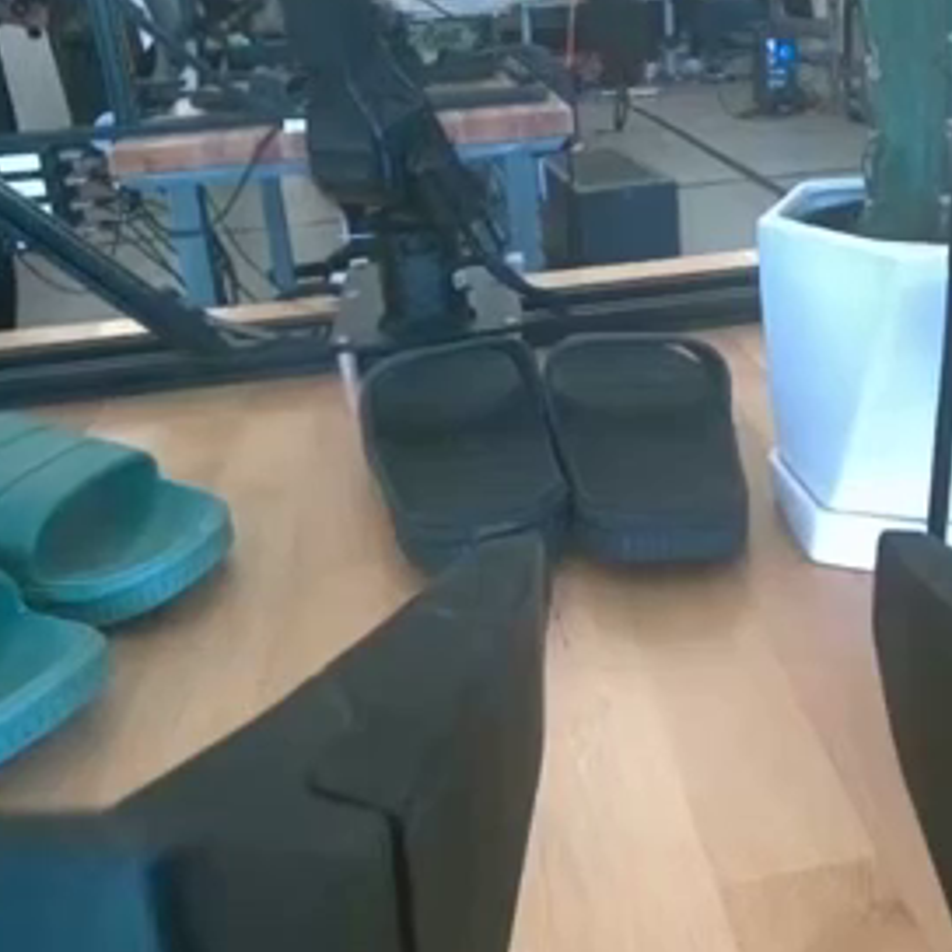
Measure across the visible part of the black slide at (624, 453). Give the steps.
Physical span ≈ 8.1 cm
Edge pixels: (564, 463), (733, 436)
Apparent span = √((733 - 564)² + (463 - 436)²) = 171 px
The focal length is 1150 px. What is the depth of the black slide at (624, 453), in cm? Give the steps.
Depth = focal length · physical span / apparent span = 1150 · 8.1 / 171 = 54.5 cm
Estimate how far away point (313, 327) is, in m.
0.792
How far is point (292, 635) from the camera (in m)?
0.458
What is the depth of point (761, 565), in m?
0.484
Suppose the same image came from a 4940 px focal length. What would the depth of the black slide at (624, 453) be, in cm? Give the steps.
Depth = focal length · physical span / apparent span = 4940 · 8.1 / 171 = 234.0 cm
